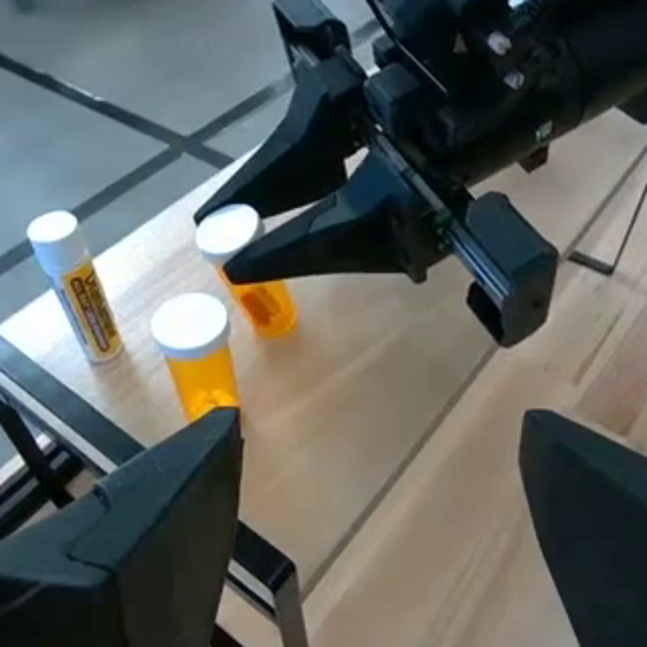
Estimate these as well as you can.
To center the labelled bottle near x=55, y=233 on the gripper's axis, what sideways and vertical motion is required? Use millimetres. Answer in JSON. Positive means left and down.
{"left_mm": 117, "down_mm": -4}

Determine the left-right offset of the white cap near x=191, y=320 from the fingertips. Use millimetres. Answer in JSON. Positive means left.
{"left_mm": 61}

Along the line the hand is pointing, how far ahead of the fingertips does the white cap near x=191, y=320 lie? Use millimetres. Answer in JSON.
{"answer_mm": 118}

